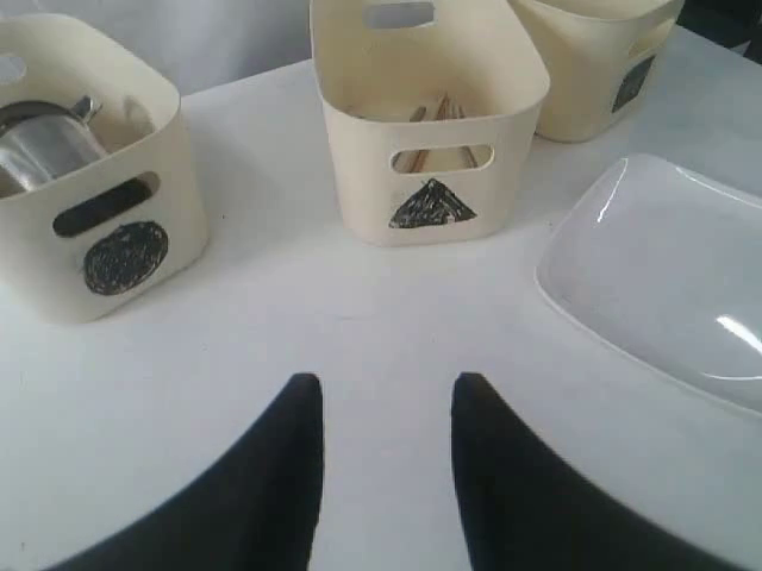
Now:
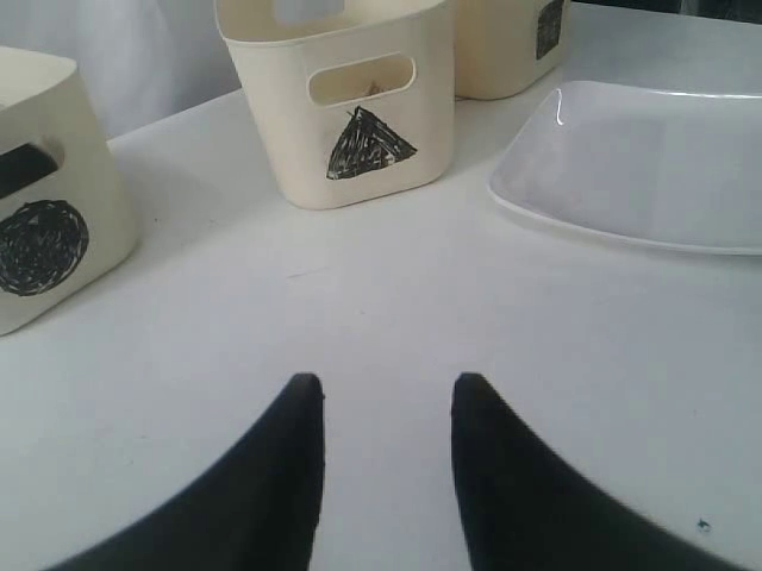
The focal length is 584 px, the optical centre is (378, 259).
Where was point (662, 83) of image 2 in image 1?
[727, 164]
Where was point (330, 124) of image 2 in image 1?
[402, 187]
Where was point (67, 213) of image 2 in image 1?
[153, 230]
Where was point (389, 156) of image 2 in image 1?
[450, 217]
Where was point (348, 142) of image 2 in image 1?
[415, 202]
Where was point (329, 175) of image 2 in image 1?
[391, 224]
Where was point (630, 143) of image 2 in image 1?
[678, 237]
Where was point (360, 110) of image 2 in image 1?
[433, 181]
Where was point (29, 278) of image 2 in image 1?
[113, 282]
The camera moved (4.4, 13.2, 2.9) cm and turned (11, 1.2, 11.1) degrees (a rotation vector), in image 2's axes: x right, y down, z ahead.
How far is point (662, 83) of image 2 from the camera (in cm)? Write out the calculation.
Same point in image 1: (727, 164)
Lens distortion: small
Corrected for the turn = (727, 164) rotated by (-11, -1.2, -11.1) degrees = (690, 215)
Disparity in y = 215 - 83 = 132 px
Pixels from centre = 215 - 259 = -44 px
Depth = (focal length × move down - pixels from centre × move ahead) / disparity = (584 × 13.2 - (-44) × 2.9) / 132 = (7708.8 - (-127.6)) / 132 = 7836.4 / 132 = 59.4 cm
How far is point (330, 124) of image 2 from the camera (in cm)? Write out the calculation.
Same point in image 1: (402, 187)
Lens distortion: small
Corrected for the turn = (402, 187) rotated by (-11, -1.2, -11.1) degrees = (386, 297)
Disparity in y = 297 - 124 = 173 px
Pixels from centre = 297 - 259 = 38 px
Depth = (focal length × move down - pixels from centre × move ahead) / disparity = (584 × 13.2 - 38 × 2.9) / 173 = (7708.8 - 110.2) / 173 = 7598.6 / 173 = 43.9 cm
